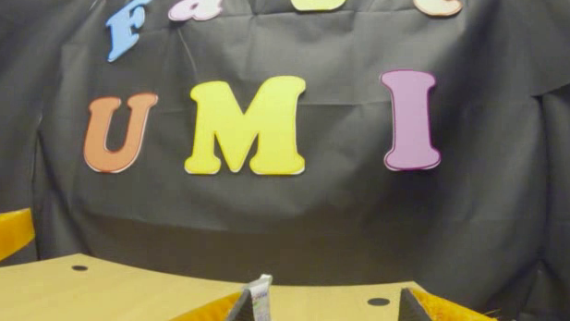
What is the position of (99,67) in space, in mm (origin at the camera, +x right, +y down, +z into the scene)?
(-820, -442, 1041)

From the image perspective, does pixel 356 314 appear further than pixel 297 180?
No

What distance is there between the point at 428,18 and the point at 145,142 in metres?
1.027

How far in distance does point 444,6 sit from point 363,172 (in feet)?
2.369

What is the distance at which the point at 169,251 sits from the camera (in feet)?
2.660

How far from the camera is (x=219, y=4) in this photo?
97.6 centimetres

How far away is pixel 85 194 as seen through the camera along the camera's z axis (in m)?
0.908

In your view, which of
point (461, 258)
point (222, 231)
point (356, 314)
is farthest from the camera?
point (222, 231)

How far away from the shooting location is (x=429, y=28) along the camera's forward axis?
2.541ft

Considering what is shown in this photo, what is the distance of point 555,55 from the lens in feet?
1.727

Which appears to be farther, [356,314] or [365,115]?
[365,115]

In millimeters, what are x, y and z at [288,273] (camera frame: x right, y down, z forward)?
(2, 339, 742)

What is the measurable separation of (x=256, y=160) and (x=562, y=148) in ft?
2.779

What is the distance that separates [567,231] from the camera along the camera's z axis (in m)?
0.475

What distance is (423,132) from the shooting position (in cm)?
68.8

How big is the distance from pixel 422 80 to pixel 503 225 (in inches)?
19.53

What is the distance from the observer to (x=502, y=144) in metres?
0.653
